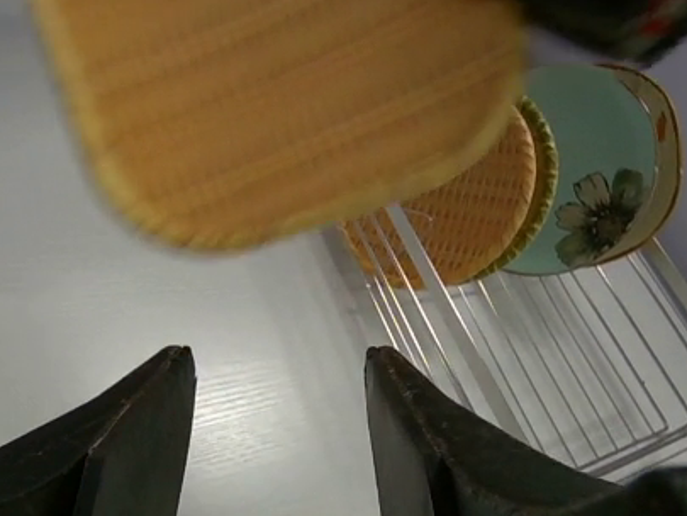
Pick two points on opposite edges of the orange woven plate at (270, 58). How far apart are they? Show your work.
Physical size ~ 19.9 cm
Opposite edges: (51, 58), (521, 58)
Apparent size = 521 - 51 = 470 px
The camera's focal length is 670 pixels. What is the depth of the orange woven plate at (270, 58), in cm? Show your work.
Distance = focal length * physical size / apparent size = 670 * 19.9 / 470 = 28.4 cm
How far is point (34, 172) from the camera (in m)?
0.487
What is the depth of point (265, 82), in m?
0.288
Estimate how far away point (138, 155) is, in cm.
28.8
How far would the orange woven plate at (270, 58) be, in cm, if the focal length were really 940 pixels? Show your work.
Distance = focal length * physical size / apparent size = 940 * 19.9 / 470 = 39.8 cm
